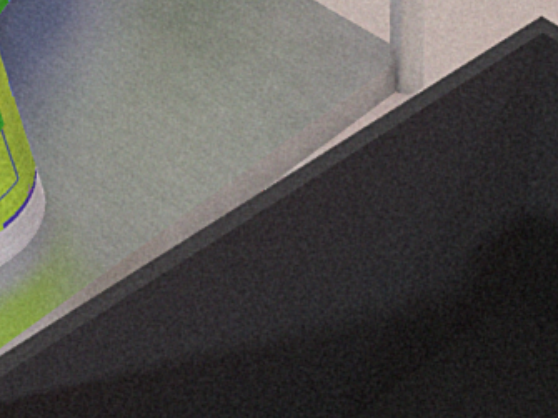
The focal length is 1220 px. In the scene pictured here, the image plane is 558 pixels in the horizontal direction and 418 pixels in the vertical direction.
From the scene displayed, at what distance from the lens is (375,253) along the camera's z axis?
0.347m

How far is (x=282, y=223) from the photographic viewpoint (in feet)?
1.014

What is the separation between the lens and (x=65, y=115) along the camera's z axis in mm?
486

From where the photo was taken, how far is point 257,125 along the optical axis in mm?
473

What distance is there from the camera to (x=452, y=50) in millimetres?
518

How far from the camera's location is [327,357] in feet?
1.188

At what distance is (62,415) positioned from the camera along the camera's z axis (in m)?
0.295

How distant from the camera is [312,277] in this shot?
1.090 ft

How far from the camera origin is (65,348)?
28.2cm
